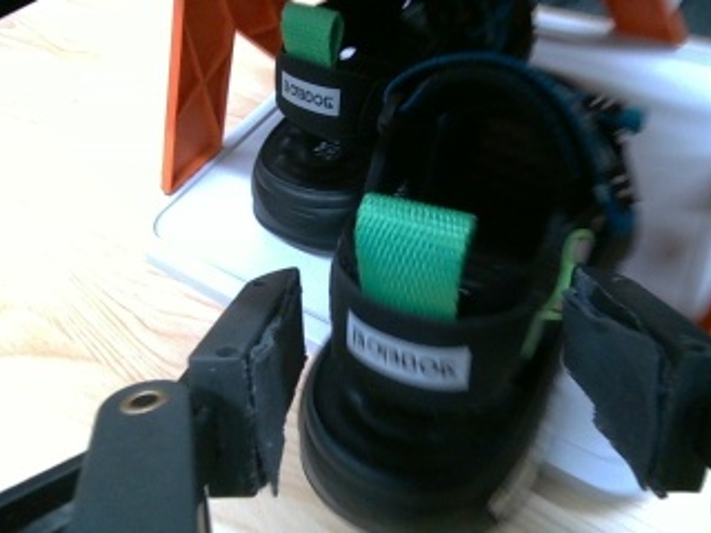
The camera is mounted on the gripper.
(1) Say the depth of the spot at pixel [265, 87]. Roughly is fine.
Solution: Approx. 31 cm.
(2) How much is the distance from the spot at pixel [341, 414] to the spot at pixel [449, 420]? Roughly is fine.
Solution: Approx. 3 cm.
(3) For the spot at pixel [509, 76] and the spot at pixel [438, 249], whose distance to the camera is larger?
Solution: The spot at pixel [509, 76].
